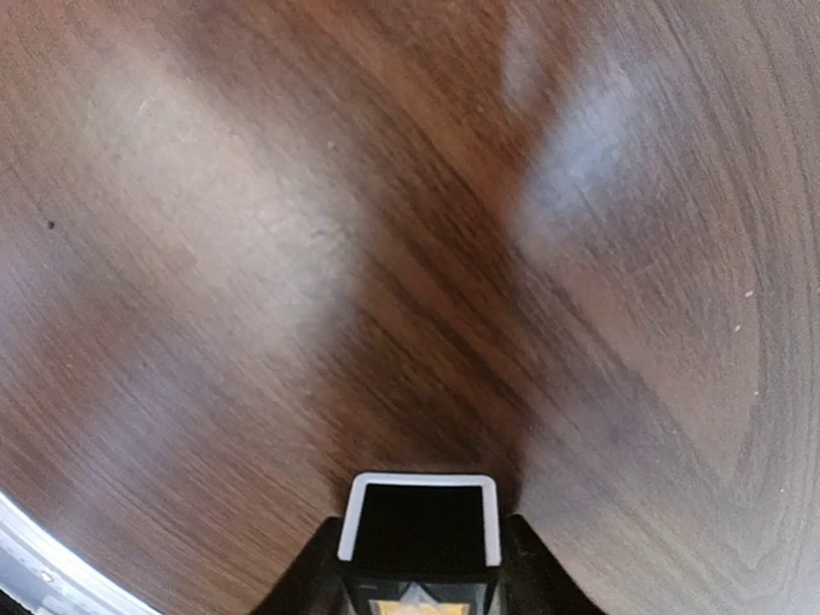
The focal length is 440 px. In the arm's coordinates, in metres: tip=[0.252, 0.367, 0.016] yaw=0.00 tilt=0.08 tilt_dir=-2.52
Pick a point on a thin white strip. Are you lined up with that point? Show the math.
Thin white strip: at (365, 479)
Going straight down, the gripper lands at: (424, 522)
Offset right in the picture: about -0.012 m
Offset up in the picture: about 0.022 m
Picture right, in the arm's axes = (cos(yaw), sin(yaw)) = (cos(0.00), sin(0.00)) = (1.000, 0.000)
Picture up, in the arm's axes = (-sin(yaw), cos(yaw)) = (0.000, 1.000)
Move = offset right * picture right + offset up * picture up = -0.012 * (1.000, 0.000) + 0.022 * (0.000, 1.000) = (-0.012, 0.022) m
Target = tip + move = (0.252, 0.367) + (-0.012, 0.022) = (0.240, 0.389) m
Length of the move = sqrt((-0.012)^2 + 0.022^2) = 0.025 m
Lined up (within 0.02 m)? 0.025 >= 0.02, so no
